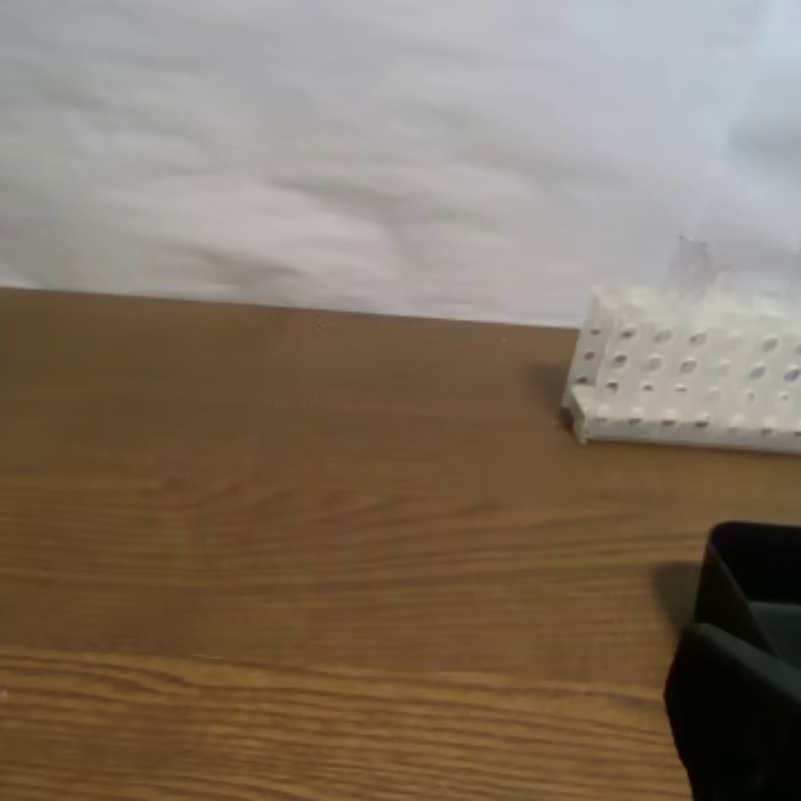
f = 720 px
What's the along-axis gap between the gripper tips and the white perforated rack at pixel 719,370?
=> 358 mm.
Left or right of the claw is the white perforated rack at pixel 719,370?
=> Right.
